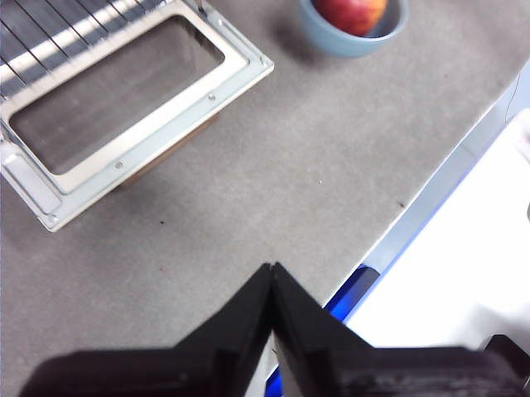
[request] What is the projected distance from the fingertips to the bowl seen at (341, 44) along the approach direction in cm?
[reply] approx. 35.2 cm
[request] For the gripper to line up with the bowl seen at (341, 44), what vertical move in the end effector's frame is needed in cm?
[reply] up 8.6 cm
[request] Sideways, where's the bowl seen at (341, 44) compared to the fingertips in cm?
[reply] right 7.8 cm
